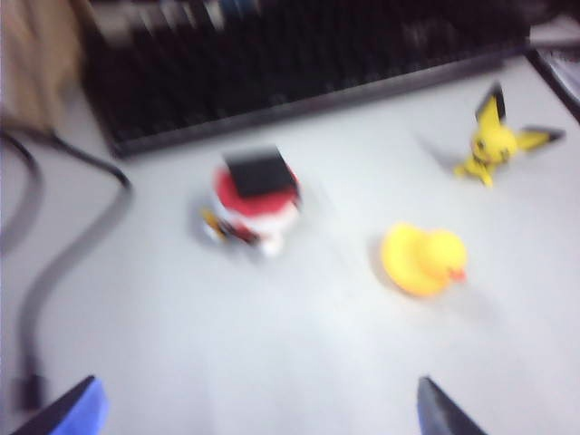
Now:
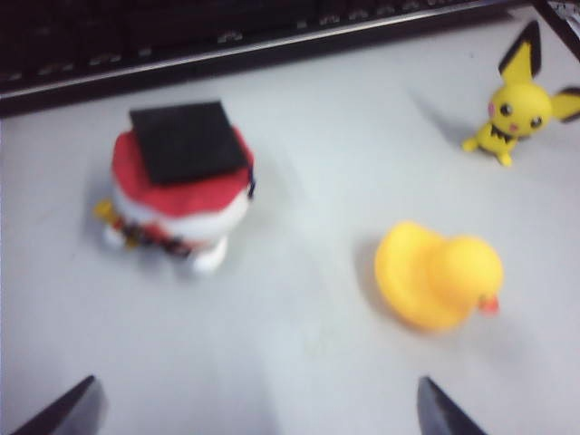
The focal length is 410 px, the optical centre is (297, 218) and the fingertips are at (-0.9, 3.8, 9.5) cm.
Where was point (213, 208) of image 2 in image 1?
[273, 211]
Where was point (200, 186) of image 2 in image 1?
[266, 198]
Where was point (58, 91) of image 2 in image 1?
[167, 141]
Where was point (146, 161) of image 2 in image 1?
[235, 183]
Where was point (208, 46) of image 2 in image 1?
[264, 106]
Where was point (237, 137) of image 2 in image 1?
[288, 168]
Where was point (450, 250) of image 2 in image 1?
[429, 240]
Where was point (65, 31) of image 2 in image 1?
[171, 101]
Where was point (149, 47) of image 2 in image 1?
[223, 108]
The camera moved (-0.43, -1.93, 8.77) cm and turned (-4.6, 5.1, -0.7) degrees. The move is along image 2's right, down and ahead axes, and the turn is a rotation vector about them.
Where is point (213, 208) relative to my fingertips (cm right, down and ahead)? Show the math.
Same point in image 1: (273, 211)
Lens distortion: small
Corrected for the turn = (273, 211) rotated by (4.6, -5.1, 0.7) degrees = (236, 177)
Parallax in y = 177 - 208 = -31 px
Pixels from centre = 177 - 218 = -41 px
Depth = (focal length × move down - pixels from centre × move ahead) / parallax = (410 × (-1.93) - (-41) × 8.77) / (-31) = (-791.3 - (-359.57)) / (-31) = -431.73 / (-31) = 13.9 cm
Right of the camera = (x - centre x) × depth / focal length = (213 - 297) × 13.9 / 410 = -2.8 cm
Down from the camera = (y - centre y) × depth / focal length = (208 - 218) × 13.9 / 410 = -0.3 cm
Offset = (right, down, depth) - fingertips = (-2.8, -0.3, 13.9) - (-0.9, 3.8, 9.5) = (-1.9, -4.1, 4.4) cm
Between the fingers? no
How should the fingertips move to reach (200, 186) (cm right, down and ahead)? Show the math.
Same point in image 1: (266, 198)
Lens distortion: small
Corrected for the turn = (266, 198) rotated by (4.6, -5.1, 0.7) degrees = (229, 164)
Parallax in x = 229 - 200 = 29 px
Pixels from centre = 229 - 297 = -68 px
Depth = (focal length × move right - pixels from centre × move ahead) / parallax = (410 × (-0.43) - (-68) × 8.77) / 29 = (-176.3 - (-596.36)) / 29 = 420.06 / 29 = 14.5 cm
Right of the camera = (x - centre x) × depth / focal length = (200 - 297) × 14.5 / 410 = -3.4 cm
Down from the camera = (y - centre y) × depth / focal length = (186 - 218) × 14.5 / 410 = -1.1 cm
Offset = (right, down, depth) - fingertips = (-3.4, -1.1, 14.5) - (-0.9, 3.8, 9.5) = (-2.5, -4.9, 5.0) cm
Between the fingers? no
